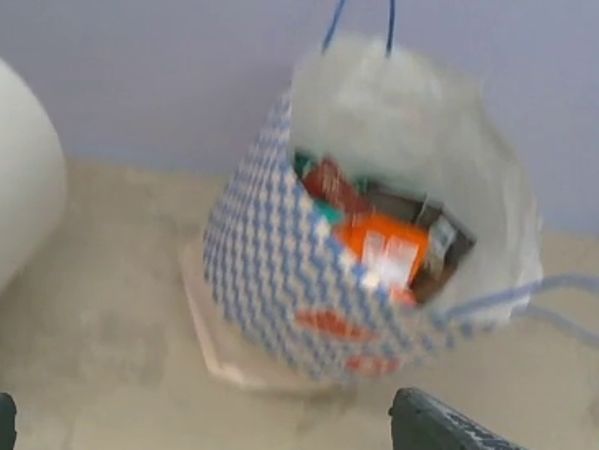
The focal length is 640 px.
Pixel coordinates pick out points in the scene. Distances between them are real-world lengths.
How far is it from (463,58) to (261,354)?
0.401 m

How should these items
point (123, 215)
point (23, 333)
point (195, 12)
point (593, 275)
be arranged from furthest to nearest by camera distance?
point (593, 275)
point (123, 215)
point (195, 12)
point (23, 333)

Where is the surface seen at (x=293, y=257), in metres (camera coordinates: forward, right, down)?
(0.498, -0.005, 0.026)

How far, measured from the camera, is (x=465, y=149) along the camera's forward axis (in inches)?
26.31

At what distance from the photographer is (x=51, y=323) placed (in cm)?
61.6

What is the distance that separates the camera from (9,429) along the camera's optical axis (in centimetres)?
13.2

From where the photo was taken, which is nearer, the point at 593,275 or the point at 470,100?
the point at 470,100

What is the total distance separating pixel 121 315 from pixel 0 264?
0.184 metres

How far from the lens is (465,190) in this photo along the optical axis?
68.8 cm

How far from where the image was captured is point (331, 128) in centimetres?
70.1

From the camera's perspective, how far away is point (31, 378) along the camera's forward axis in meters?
0.572

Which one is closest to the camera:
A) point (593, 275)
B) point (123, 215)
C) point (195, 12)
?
point (195, 12)

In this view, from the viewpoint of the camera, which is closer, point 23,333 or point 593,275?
point 23,333

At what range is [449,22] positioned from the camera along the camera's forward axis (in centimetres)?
71.6

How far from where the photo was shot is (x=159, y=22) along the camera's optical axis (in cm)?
66.4

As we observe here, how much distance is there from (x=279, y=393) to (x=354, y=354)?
0.153m

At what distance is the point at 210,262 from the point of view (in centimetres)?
59.9

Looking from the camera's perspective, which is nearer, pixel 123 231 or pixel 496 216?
pixel 496 216

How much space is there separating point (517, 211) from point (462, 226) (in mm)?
119

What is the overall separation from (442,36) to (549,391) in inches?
17.37

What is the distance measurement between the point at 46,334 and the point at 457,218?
1.479 feet

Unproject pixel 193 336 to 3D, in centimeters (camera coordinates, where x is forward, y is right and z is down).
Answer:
(66.6, -11.3, 11.9)

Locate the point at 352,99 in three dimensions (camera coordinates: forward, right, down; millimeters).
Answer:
(682, 53, -128)
